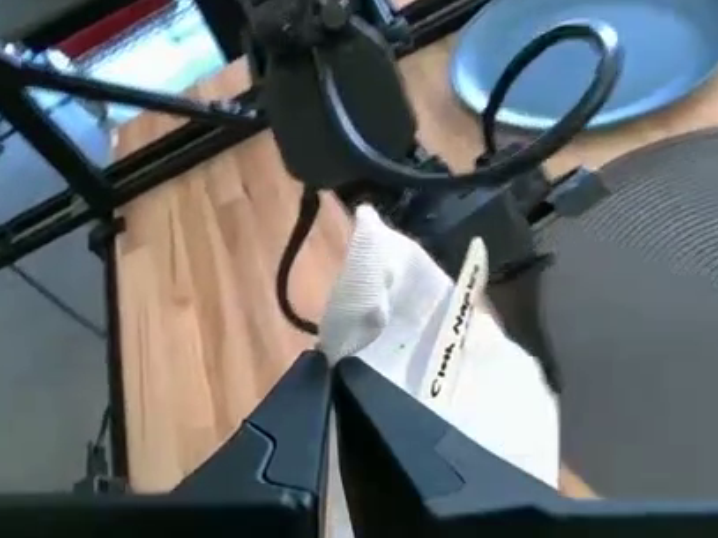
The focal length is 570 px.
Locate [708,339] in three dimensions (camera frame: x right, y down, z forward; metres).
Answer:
(0.249, 0.051, 0.448)

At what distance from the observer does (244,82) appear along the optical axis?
83.3 cm

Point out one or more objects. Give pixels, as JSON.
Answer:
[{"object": "napkin", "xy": [336, 473]}]

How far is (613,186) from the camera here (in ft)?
1.797

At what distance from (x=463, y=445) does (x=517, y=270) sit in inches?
9.54

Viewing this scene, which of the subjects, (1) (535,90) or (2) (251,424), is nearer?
(2) (251,424)

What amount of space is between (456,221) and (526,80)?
17.73 inches

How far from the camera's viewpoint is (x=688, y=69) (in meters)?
0.594

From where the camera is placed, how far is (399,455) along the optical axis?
0.068 metres

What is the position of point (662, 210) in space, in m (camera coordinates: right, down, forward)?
(0.251, -0.048, 0.519)

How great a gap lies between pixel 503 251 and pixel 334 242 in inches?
13.29

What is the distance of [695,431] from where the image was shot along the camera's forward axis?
1.363 ft

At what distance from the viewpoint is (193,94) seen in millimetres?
867

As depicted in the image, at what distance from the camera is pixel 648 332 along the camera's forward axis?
1.518 feet

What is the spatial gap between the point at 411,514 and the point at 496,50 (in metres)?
0.708

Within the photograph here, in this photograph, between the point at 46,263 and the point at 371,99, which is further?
the point at 46,263

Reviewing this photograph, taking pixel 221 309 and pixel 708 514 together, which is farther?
pixel 221 309

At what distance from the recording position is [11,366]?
183.3cm
